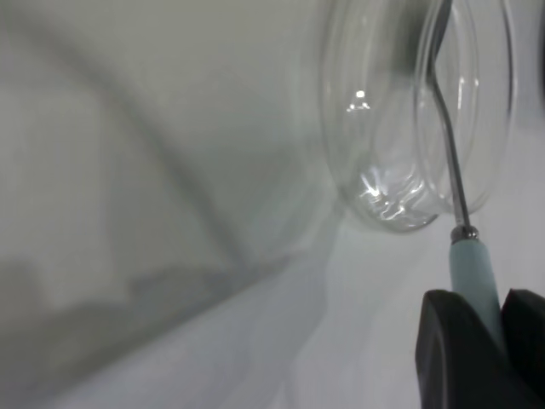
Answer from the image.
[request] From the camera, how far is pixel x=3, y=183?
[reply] That's 8.9 centimetres.
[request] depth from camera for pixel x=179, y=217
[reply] I'd estimate 11.7 centimetres.
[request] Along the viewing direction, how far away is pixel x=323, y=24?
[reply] Close to 14.5 centimetres.
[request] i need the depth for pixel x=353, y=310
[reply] Depth: 17.8 centimetres.
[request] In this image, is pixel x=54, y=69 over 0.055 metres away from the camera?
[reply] Yes.
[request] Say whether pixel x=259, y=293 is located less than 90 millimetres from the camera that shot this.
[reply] No.
